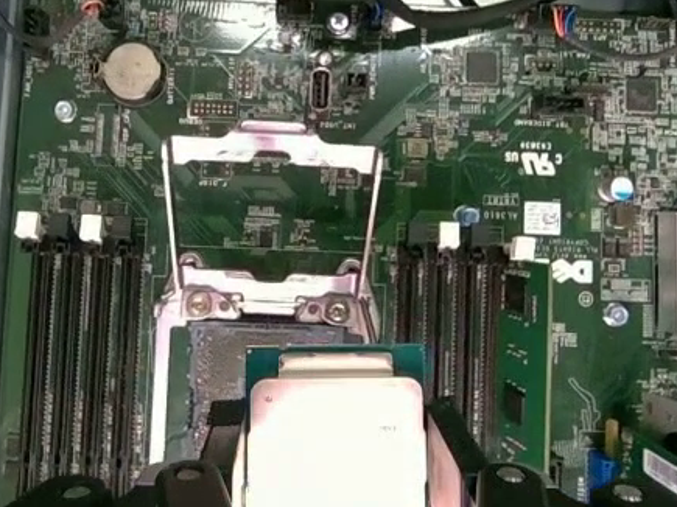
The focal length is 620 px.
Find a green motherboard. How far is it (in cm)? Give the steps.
Location: (481, 181)
Edge pixels: (11, 251), (659, 251)
Size in the image = 659 - 11 = 648 px
Real size ≈ 22.5 cm
Distance = focal length * real size / size in the image = 620 * 22.5 / 648 = 21.5 cm
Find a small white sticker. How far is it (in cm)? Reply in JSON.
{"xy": [543, 220], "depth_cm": 21.7}
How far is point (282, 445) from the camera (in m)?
0.142
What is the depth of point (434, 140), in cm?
21.8
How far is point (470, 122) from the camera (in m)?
0.219
